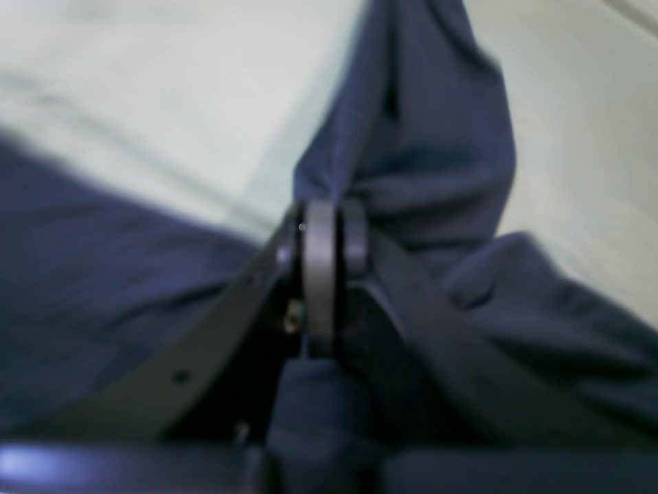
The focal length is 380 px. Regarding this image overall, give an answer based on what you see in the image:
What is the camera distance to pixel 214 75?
0.192 meters

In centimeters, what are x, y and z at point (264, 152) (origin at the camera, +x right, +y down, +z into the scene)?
(-3.2, -4.7, 18.6)

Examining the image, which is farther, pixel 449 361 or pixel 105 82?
pixel 105 82

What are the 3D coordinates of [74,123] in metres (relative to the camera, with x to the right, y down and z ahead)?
(-0.123, -0.059, 0.181)

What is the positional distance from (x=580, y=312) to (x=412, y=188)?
0.094 metres

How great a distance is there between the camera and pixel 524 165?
19.6 centimetres

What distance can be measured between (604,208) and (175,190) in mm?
218

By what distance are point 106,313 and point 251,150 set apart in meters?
0.097

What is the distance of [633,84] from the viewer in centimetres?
20.9

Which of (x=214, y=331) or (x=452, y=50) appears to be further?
(x=452, y=50)

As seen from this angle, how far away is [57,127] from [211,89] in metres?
0.075

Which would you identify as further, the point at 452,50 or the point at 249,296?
the point at 452,50

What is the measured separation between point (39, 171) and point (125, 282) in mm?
66

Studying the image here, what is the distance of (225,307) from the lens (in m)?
0.075

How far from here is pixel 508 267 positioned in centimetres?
17.0

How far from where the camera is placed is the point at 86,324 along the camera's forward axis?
15.4 cm

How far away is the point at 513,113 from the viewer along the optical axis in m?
0.200

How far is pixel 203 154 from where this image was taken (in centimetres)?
18.3

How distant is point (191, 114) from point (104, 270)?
0.085m

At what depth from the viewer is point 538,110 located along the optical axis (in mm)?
202

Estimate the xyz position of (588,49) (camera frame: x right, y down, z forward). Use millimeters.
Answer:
(147, -112, 211)
